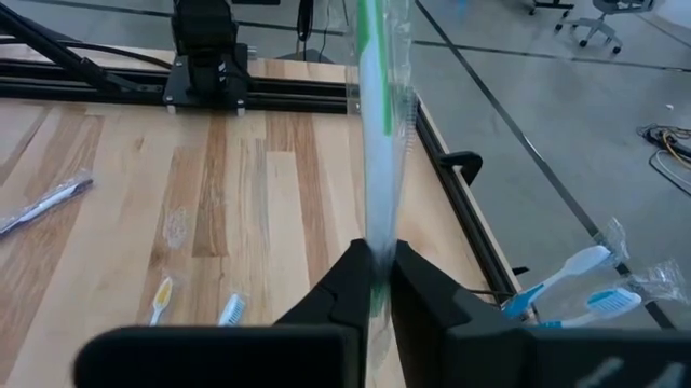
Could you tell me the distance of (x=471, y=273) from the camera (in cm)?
45.3

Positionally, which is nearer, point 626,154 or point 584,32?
point 626,154

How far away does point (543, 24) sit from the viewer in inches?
153.31

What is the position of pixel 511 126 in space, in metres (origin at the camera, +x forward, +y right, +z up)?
(2.324, 1.100, 0.454)

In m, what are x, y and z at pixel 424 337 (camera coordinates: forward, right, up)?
(0.068, 0.015, -0.028)

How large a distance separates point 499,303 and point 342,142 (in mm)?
330

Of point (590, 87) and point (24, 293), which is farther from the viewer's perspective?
point (590, 87)

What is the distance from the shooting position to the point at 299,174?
51.6 centimetres

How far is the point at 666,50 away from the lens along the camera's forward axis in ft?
13.011

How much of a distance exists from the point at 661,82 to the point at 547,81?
1418 millimetres

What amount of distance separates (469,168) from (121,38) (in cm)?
248.6

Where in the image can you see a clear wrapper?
[378, 120]

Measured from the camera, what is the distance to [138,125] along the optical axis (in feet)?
1.705

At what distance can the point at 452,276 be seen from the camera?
446 mm

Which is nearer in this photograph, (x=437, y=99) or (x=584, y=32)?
(x=437, y=99)

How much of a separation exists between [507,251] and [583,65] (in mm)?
2712

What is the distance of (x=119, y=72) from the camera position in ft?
1.859

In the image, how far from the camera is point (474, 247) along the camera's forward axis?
1.570 feet
